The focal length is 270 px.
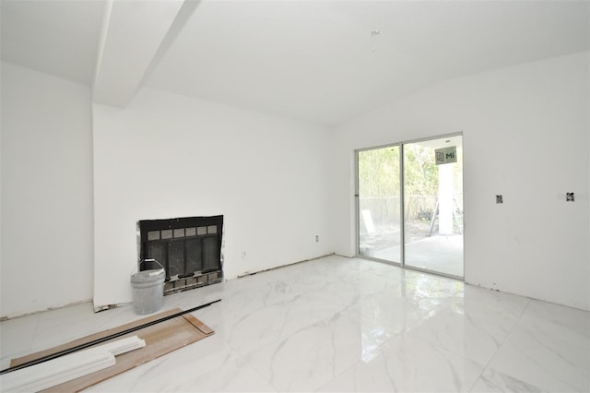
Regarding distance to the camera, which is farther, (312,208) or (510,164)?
(312,208)

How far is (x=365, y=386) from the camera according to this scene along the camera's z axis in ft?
6.08

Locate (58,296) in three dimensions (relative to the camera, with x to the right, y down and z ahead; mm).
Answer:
(-2794, 1182, 3180)

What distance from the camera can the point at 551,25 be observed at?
256 centimetres

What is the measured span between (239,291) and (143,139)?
2.35 meters

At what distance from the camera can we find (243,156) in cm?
436

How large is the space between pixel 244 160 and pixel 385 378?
342 centimetres

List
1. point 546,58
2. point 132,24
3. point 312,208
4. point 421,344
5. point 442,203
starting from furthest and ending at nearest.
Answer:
1. point 312,208
2. point 442,203
3. point 546,58
4. point 421,344
5. point 132,24

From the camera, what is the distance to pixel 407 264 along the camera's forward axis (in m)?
4.60

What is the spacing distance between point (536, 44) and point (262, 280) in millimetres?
4404

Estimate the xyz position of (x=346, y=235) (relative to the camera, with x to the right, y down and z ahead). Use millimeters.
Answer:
(1036, 793, 5449)

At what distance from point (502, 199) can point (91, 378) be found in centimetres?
466

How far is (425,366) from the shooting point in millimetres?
2047

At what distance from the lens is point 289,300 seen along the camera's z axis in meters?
3.34

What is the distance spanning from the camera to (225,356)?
2205 millimetres

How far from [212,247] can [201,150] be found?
1434 mm

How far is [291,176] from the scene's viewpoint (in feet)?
16.6

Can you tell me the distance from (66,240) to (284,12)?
353 cm

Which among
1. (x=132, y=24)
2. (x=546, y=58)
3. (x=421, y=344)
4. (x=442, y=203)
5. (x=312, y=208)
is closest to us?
(x=132, y=24)

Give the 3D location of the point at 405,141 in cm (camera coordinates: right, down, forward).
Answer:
(184, -91, 449)

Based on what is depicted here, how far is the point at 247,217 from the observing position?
14.4 ft

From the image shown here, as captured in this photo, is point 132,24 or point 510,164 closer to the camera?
point 132,24

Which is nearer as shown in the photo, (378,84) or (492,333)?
(492,333)
